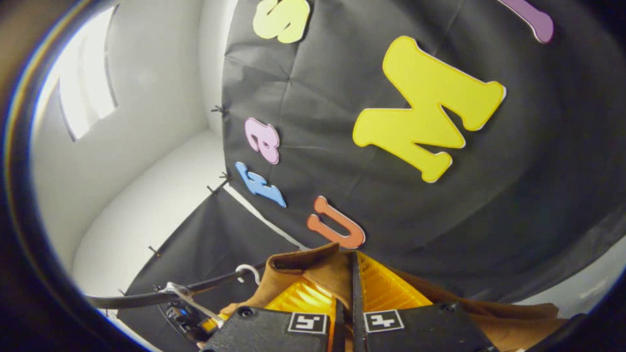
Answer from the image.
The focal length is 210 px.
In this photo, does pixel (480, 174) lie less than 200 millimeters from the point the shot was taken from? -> Nope.
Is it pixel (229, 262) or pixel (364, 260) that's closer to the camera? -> Pixel (364, 260).
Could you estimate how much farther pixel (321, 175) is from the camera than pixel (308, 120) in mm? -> ~97 millimeters.
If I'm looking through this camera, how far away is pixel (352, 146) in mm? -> ~584 millimeters.
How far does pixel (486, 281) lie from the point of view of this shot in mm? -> ~580 millimeters.
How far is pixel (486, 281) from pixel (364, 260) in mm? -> ~987 millimeters.
